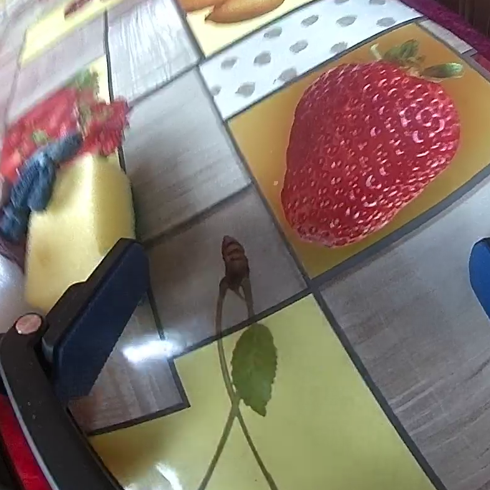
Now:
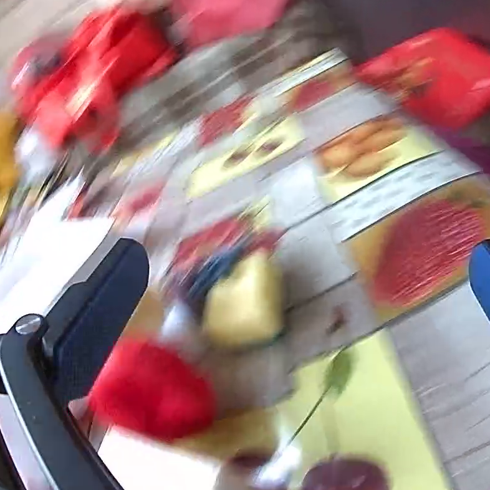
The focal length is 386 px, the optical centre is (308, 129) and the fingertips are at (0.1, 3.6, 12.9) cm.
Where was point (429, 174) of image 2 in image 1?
[347, 18]
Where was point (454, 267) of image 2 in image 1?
[421, 184]
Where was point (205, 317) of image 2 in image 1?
[33, 259]
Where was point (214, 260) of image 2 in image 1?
[41, 157]
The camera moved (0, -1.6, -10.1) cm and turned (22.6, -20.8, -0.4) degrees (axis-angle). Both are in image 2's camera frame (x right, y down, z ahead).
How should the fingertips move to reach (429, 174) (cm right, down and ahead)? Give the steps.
Same point in image 1: (347, 18)
Lens distortion: small
Corrected for the turn = (347, 18) rotated by (-22.6, 20.8, 0.4) degrees = (499, 172)
Shift in x = 499 − 429 = 70 px
Pixels from centre = 499 − 308 = 191 px
Depth = (focal length × move right − pixels from centre × move ahead) / shift = (386 × 0 − 191 × (-10.1)) / 70 = (0 − (-1929.1)) / 70 = 1929.1 / 70 = 27.6 cm
Right of the camera ≈ 9.0 cm
Down from the camera ≈ 3.4 cm
Offset = (right, down, depth) − fingertips = (9.0, 3.4, 27.6) − (0.1, 3.6, 12.9) = (8.9, -0.2, 14.7) cm
Between the fingers? no
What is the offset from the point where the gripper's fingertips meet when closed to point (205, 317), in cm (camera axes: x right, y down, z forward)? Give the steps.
Same point in image 1: (33, 259)
Lens distortion: large, but it has little effect on this depth
Corrected for the turn = (33, 259) rotated by (-22.6, 20.8, 0.4) degrees = (171, 418)
Shift in y = 418 − 317 = 101 px
Pixels from centre = 418 − 129 = 289 px
Depth = (focal length × move down − pixels from centre × move ahead) / shift = (386 × (-1.6) − 289 × (-10.1)) / 101 = (-617.6 − (-2918.9)) / 101 = 2301.3 / 101 = 22.8 cm
Right of the camera ≈ -6.8 cm
Down from the camera ≈ 12.5 cm
Offset = (right, down, depth) − fingertips = (-6.8, 12.5, 22.8) − (0.1, 3.6, 12.9) = (-6.9, 8.9, 9.9) cm
Between the fingers? no
